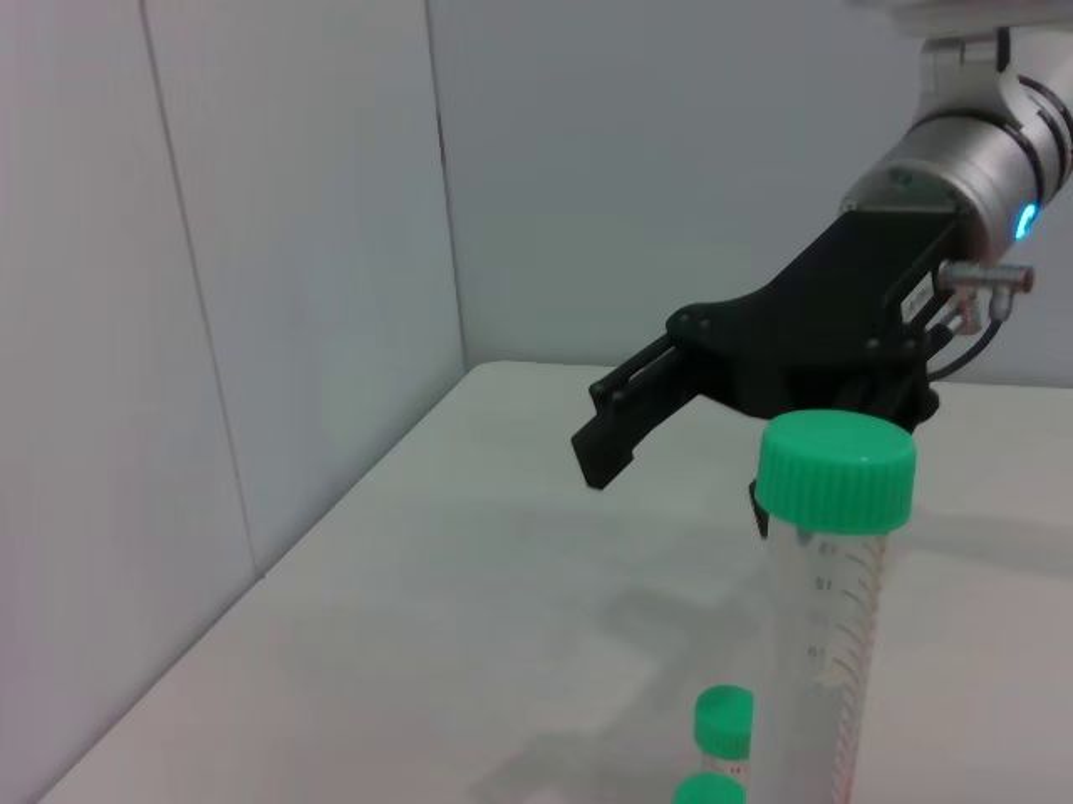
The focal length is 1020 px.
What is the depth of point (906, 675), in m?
0.504
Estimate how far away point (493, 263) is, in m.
0.926
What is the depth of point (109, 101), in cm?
48.3
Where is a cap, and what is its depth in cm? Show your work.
Location: (721, 716)
Edges: (723, 685), (723, 757)
Apparent size = 757 - 685 = 72 px
True size ~ 2.2 cm
Distance = focal length * true size / apparent size = 1020 * 2.2 / 72 = 31.2 cm
